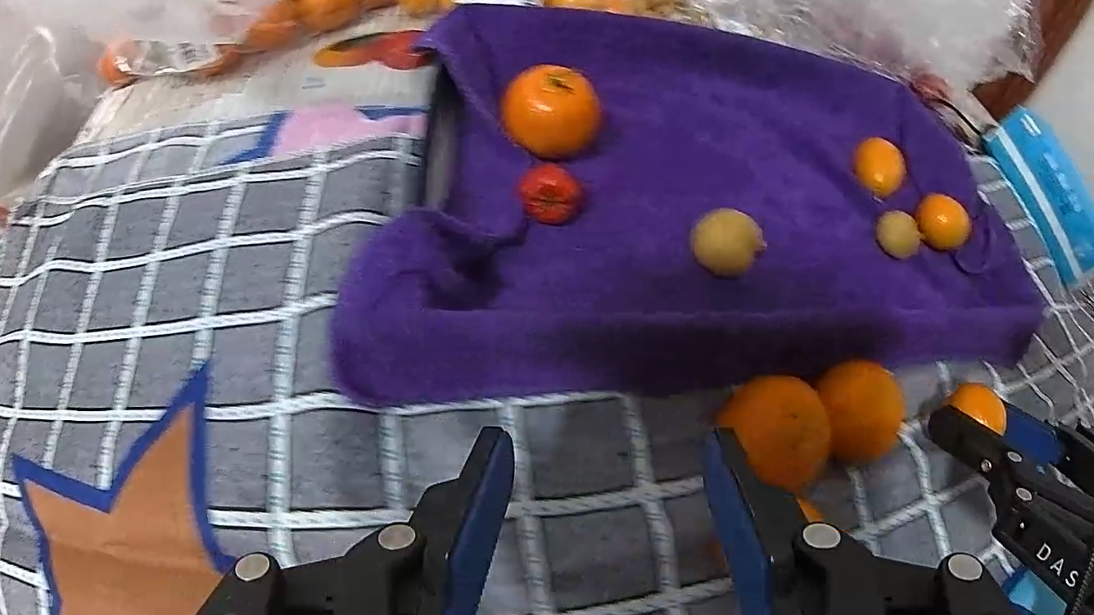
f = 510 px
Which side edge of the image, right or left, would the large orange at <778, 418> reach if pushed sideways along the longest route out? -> left
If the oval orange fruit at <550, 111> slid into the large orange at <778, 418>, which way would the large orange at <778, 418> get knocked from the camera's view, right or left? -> right
